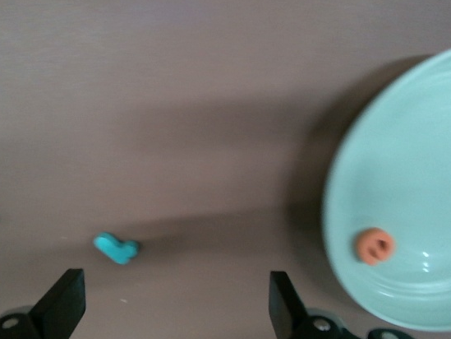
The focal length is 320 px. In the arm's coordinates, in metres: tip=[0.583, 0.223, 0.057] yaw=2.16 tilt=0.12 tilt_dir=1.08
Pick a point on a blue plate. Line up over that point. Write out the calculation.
Blue plate: at (394, 181)
Spot straight below the gripper: (179, 229)
Offset right in the image ≈ 0.148 m
Offset up in the image ≈ 0.032 m
Image right, in the arm's axes = (cos(yaw), sin(yaw)) = (cos(2.16), sin(2.16)) = (-0.556, 0.831)
Image up, in the arm's axes = (-sin(yaw), cos(yaw)) = (-0.831, -0.556)
Move = offset right · image right + offset up · image up = 0.148 · (-0.556, 0.831) + 0.032 · (-0.831, -0.556) = (-0.109, 0.105) m
Goal = tip + move = (0.583, 0.223) + (-0.109, 0.105) = (0.474, 0.328) m
Length of the move = √((-0.109)² + 0.105²) = 0.151 m
Already lined up (within 0.02 m)? 0.151 ≥ 0.02, so no
